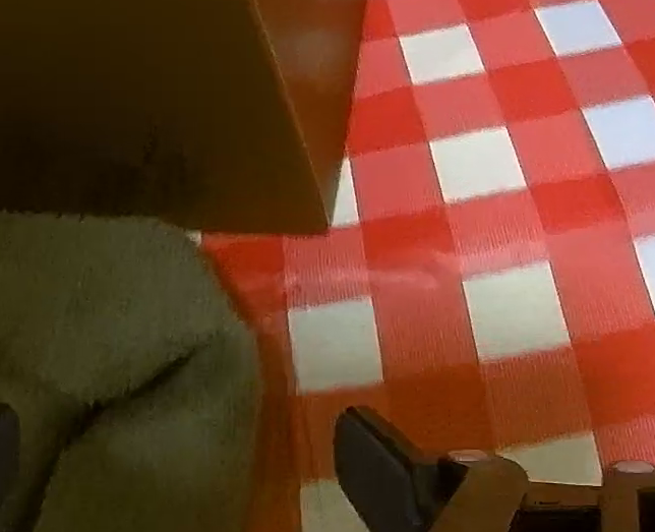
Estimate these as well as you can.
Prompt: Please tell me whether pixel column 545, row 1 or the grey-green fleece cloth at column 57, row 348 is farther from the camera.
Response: pixel column 545, row 1

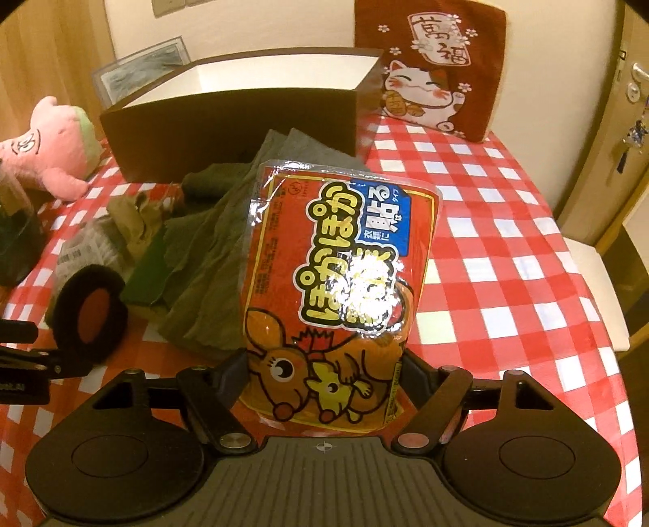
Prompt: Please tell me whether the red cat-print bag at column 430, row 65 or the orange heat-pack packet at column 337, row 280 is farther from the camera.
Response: red cat-print bag

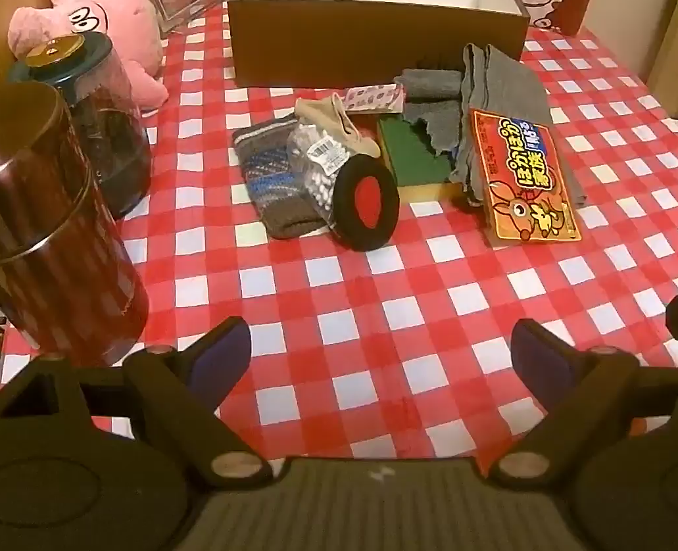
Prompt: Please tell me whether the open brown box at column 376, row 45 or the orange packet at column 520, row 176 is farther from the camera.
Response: open brown box

